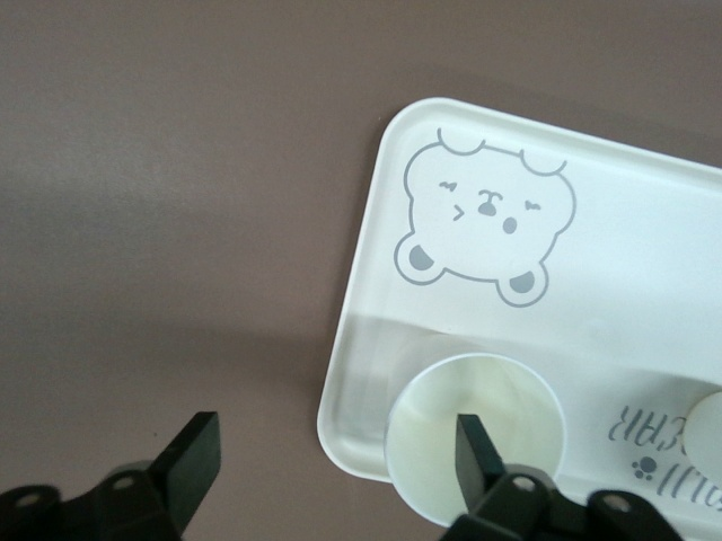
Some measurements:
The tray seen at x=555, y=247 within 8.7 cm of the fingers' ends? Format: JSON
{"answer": false}
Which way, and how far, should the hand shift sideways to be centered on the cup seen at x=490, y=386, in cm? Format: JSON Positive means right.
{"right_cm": 8.3}
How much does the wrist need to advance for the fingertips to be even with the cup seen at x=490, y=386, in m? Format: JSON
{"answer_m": 0.090}
